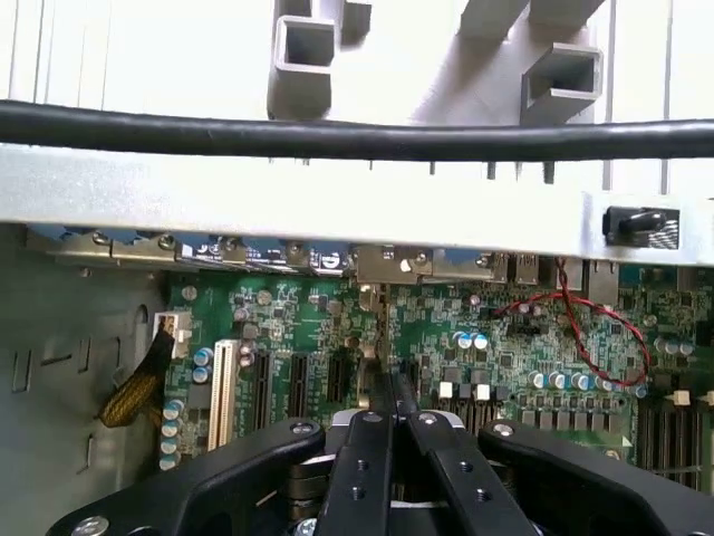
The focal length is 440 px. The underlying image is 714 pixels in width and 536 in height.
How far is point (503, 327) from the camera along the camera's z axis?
256 millimetres

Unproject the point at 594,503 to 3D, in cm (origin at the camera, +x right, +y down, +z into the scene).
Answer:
(4.7, 4.6, 8.6)

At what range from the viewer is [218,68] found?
0.27 meters

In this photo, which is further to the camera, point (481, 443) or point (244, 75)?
point (244, 75)

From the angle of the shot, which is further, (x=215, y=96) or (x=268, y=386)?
(x=215, y=96)

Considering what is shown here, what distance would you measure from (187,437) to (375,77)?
23.8 cm

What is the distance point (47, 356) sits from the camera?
15.3 centimetres

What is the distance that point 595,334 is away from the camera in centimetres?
25.9

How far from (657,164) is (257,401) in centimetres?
29.6

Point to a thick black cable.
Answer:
[357, 135]

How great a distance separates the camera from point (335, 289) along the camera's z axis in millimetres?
252

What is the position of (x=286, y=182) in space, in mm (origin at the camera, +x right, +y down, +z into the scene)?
(-15, -20, 97)

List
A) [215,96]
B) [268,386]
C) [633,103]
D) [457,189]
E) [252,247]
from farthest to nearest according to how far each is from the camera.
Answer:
1. [633,103]
2. [215,96]
3. [268,386]
4. [252,247]
5. [457,189]

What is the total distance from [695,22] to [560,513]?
1.149 ft

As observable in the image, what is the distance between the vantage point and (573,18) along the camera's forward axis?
27.5cm

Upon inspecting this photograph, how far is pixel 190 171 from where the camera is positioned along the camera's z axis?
0.10 metres

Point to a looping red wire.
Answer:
(591, 325)

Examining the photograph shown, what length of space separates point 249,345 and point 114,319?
0.07m

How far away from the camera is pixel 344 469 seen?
0.09m
